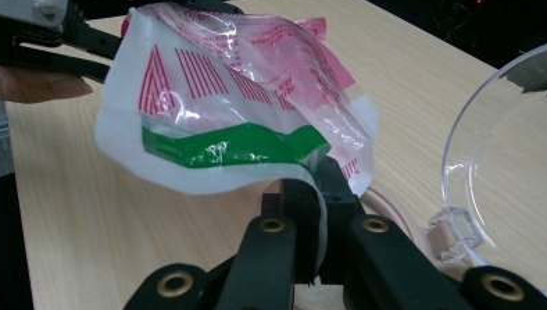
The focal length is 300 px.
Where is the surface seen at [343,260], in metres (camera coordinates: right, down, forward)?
(0.018, 0.027, 0.077)

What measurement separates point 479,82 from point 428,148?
192 mm

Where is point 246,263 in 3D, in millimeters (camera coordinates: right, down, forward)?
(-5, 22, 60)

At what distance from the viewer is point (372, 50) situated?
0.454 meters

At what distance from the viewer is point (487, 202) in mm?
270

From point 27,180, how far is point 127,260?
0.118m

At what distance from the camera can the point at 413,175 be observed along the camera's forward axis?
28.4 centimetres

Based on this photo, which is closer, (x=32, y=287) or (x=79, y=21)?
(x=79, y=21)

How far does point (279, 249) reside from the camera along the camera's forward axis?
64 millimetres

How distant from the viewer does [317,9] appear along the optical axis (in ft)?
1.793

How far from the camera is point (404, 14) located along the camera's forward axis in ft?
4.745

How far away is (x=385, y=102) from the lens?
1.196 feet

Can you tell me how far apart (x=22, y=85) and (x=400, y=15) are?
1637mm

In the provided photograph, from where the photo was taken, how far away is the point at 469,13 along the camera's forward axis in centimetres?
165.0

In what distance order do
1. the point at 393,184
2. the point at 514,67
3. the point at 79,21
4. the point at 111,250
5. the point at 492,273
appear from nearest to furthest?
1. the point at 492,273
2. the point at 514,67
3. the point at 79,21
4. the point at 111,250
5. the point at 393,184

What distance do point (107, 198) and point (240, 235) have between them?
0.111 meters

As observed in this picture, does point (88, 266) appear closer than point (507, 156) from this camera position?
Yes

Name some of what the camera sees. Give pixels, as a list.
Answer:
- clear hinged lid (514, 164)
